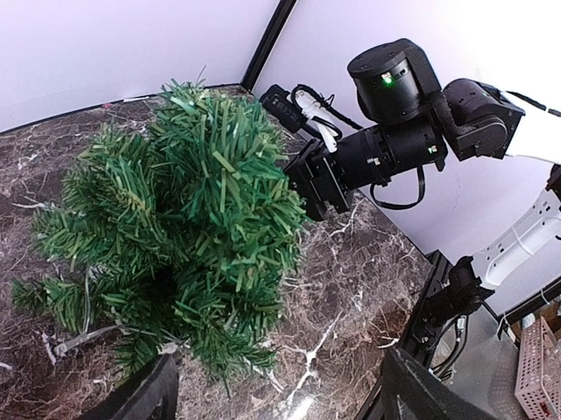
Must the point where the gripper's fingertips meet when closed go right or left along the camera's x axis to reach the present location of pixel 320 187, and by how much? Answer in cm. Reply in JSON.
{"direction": "right", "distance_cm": 4.3}

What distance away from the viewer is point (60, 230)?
0.141 m

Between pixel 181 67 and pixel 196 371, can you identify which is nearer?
pixel 196 371

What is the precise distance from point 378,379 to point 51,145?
655mm

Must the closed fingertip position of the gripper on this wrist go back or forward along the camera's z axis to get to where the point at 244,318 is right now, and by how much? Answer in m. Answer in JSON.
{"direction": "forward", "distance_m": 0.053}

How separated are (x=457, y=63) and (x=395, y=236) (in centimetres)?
42.0

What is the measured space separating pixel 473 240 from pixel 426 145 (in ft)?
1.750

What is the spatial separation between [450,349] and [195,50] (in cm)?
86.9

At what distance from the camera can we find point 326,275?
49.0cm

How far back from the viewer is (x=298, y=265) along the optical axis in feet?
1.569

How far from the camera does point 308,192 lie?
28.6cm

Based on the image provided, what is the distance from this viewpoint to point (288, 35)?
0.741 metres

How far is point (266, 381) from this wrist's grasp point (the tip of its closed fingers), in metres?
0.289

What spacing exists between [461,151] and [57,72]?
0.627 meters

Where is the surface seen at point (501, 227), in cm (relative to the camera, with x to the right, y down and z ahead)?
(54.5, 4.0, 57.2)

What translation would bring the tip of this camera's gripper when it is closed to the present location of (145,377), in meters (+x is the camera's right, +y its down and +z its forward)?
(-0.040, -0.005, -0.019)

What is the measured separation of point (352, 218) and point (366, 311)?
214 millimetres

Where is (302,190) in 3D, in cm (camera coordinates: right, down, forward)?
(2.9, -2.0, 28.8)

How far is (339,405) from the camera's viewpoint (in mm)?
346

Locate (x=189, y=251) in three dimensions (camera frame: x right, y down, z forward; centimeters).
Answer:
(-4.0, 1.9, 14.0)

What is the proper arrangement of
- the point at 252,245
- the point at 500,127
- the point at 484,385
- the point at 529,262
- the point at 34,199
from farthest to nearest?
the point at 529,262 > the point at 484,385 > the point at 34,199 > the point at 500,127 > the point at 252,245

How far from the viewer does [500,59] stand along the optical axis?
0.447 meters

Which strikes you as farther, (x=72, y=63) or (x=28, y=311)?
(x=72, y=63)

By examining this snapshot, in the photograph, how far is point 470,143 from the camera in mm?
226

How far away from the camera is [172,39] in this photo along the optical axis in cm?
56.2

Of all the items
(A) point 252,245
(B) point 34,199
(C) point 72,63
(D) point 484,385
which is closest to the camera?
(A) point 252,245

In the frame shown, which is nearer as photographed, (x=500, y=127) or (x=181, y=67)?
(x=500, y=127)
